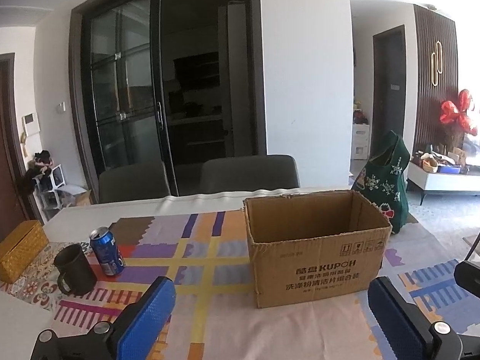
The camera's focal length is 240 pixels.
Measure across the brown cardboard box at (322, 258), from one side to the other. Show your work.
Actual size ≈ 20.1 cm
Edges: (314, 192), (327, 297)
Apparent size = √((327 - 314)² + (297 - 192)²) = 106 px
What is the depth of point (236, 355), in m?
0.310
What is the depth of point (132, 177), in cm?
89.6
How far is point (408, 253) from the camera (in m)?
0.494
